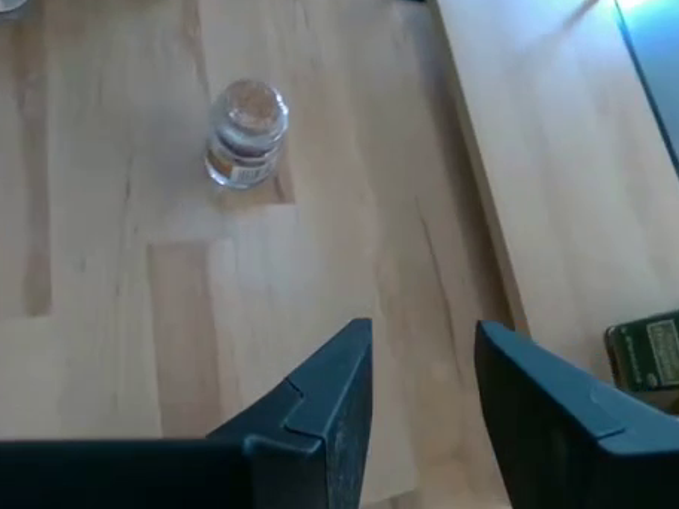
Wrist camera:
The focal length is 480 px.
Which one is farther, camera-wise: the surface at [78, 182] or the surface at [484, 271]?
the surface at [484, 271]
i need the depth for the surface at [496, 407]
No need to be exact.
3 inches
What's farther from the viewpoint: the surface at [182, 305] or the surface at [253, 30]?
the surface at [253, 30]
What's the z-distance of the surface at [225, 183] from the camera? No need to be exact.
11 inches
